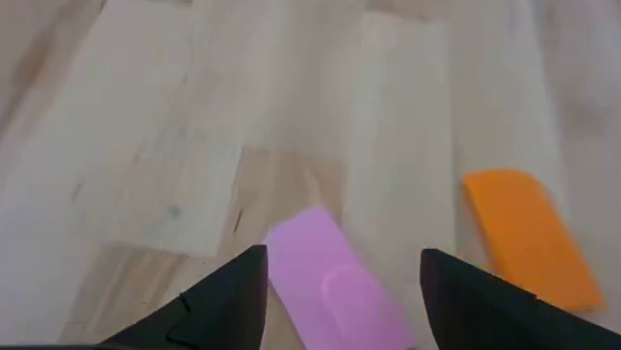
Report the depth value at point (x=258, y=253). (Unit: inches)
Maybe 4.0 inches.
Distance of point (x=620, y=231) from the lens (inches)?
About 7.1 inches.
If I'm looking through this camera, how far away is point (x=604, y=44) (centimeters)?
Looks like 24.3 centimeters.
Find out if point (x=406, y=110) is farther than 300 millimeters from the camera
no
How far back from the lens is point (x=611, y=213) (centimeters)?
Roughly 18.5 centimeters.
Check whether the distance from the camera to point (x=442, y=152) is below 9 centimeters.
no
